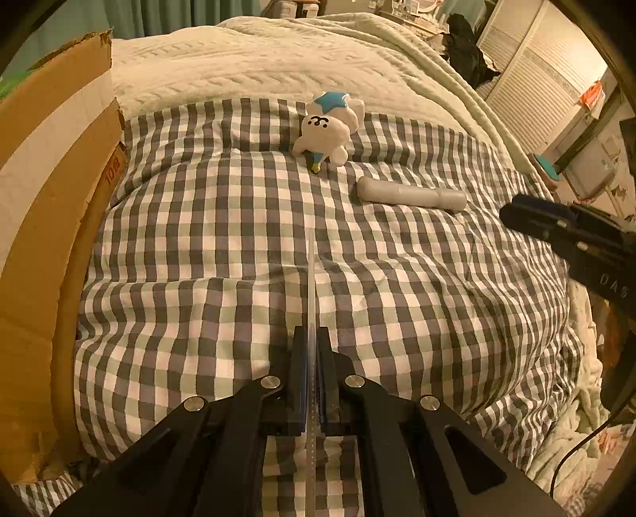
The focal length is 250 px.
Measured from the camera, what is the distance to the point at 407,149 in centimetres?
22.3

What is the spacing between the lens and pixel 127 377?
9.8 centimetres

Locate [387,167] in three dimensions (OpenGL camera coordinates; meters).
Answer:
(0.080, 0.105, -0.227)

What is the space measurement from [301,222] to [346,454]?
0.160 meters

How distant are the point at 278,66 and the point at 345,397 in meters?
0.313

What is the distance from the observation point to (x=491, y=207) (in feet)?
0.762

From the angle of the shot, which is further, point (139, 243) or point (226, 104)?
point (226, 104)

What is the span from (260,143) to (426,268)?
176 mm

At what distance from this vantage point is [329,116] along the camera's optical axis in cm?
17.0

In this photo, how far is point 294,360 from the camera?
0.092 m

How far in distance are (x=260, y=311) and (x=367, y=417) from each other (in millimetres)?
83

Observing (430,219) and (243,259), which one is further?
(430,219)

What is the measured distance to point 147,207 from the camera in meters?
0.156

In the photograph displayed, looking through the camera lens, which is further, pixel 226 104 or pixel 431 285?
pixel 226 104

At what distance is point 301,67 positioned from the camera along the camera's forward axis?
213mm

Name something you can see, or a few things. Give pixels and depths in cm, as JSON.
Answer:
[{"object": "thin ruler", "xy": [311, 286], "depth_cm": 13.5}]

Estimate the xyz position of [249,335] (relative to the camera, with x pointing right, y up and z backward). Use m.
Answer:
(-0.031, -0.033, -0.119)

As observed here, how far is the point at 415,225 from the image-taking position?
199 mm
